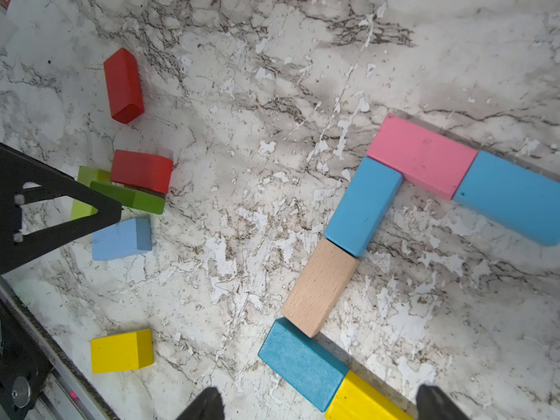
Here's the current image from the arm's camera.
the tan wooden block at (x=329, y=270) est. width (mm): 30
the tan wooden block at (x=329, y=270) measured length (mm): 59
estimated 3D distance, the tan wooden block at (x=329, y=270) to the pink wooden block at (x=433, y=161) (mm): 92
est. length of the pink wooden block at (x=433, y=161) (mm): 59
